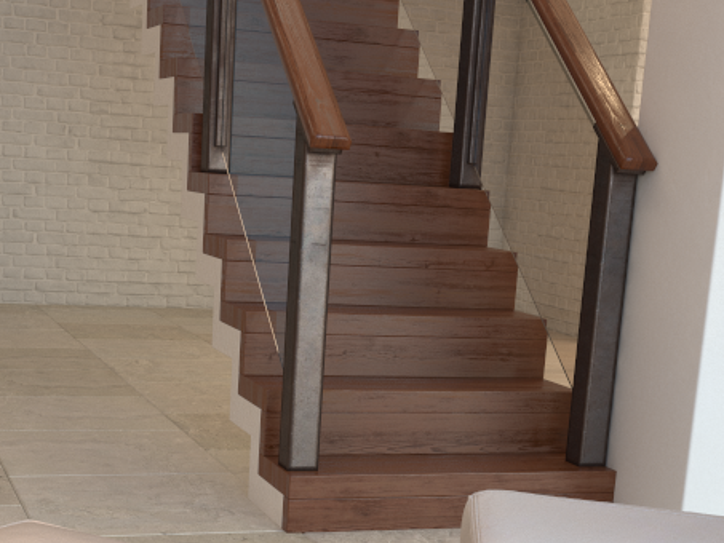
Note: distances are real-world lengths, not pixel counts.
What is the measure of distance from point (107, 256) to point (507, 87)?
4.78 meters

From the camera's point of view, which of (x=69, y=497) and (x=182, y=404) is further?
(x=182, y=404)

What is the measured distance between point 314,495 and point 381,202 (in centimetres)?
136

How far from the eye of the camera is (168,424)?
16.9 feet

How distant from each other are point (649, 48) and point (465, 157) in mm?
1040

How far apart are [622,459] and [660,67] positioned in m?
1.09

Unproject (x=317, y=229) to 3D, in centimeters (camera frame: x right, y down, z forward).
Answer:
(-12, -10, 370)

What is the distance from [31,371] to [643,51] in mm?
4167

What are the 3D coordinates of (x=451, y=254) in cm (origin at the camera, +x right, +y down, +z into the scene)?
(29, -5, 460)

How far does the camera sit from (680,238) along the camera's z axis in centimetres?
381

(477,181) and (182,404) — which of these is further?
(182,404)

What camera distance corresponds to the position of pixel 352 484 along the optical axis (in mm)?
3745

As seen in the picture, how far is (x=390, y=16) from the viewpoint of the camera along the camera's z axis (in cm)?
579

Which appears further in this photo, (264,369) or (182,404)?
(182,404)

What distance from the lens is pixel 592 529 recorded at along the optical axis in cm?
196

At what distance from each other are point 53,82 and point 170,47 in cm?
375

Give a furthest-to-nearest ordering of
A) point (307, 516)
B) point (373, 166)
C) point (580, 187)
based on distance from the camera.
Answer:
point (373, 166), point (580, 187), point (307, 516)

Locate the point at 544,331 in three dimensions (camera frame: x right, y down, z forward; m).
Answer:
(0.58, 0.19, 4.47)

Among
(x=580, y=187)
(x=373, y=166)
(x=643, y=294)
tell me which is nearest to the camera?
(x=643, y=294)

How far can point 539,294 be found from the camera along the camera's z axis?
442 centimetres

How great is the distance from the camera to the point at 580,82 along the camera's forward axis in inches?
164

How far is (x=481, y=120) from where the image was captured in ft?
16.0

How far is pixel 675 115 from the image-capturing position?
152 inches
